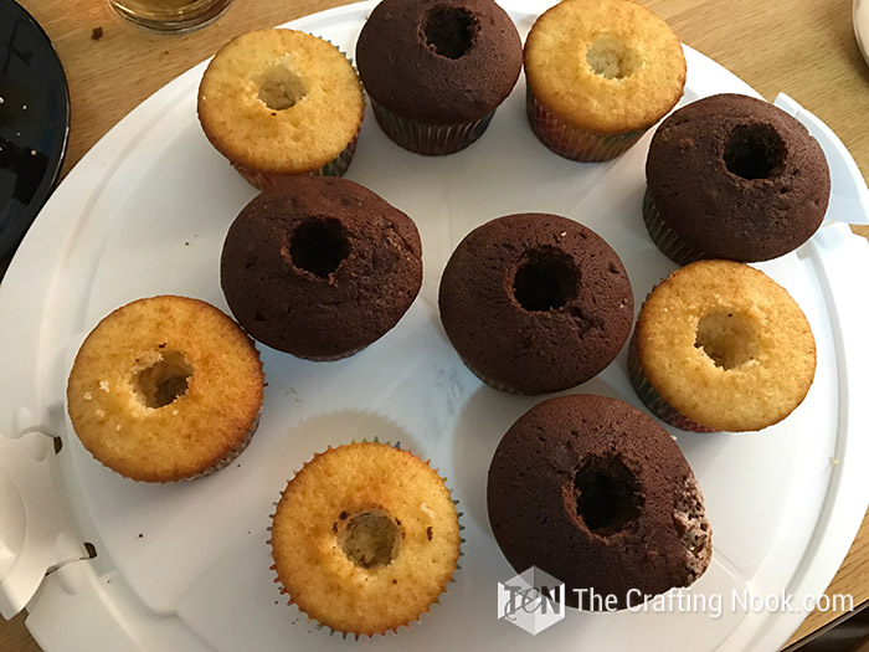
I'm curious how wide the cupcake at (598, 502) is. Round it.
Roughly 8cm
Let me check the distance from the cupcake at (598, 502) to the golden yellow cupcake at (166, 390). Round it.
Roughly 16cm
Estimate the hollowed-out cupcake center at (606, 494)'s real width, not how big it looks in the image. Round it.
Roughly 2cm
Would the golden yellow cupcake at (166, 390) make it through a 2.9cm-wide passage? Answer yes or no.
No
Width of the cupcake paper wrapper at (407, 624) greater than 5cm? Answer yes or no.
Yes
